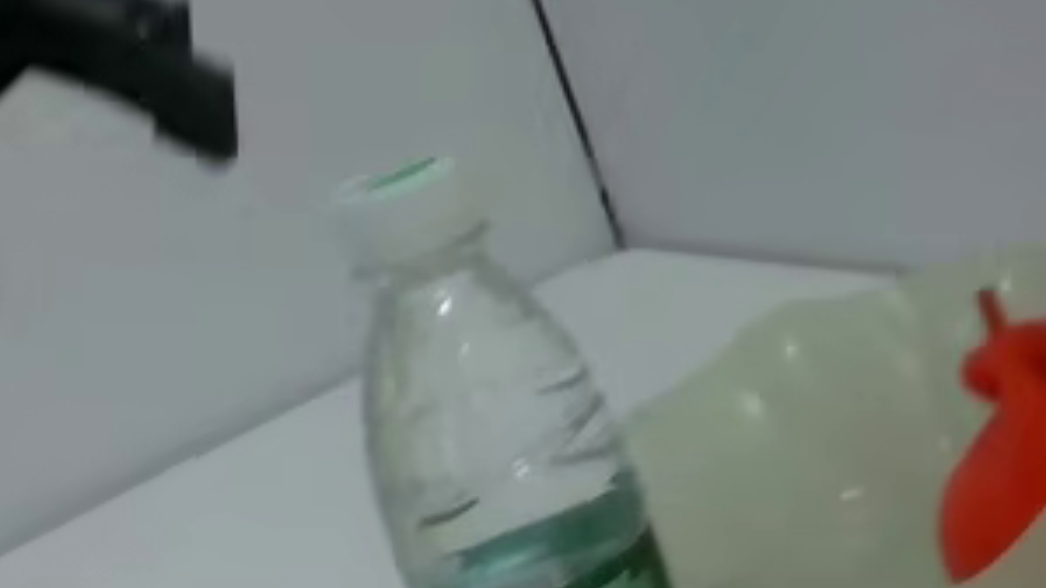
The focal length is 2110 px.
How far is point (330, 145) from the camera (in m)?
1.000
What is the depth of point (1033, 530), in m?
0.474
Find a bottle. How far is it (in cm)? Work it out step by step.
Position in the image: (533, 579)
Edges: (404, 578), (642, 496)
Size in pixels = √((642 − 404)² + (578 − 496)²) = 252 px
Physical size ≈ 5.9 cm
Depth = focal length × physical size ÷ size in pixels = 2110 × 5.9 ÷ 252 = 49.4 cm
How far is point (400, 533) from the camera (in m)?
0.496
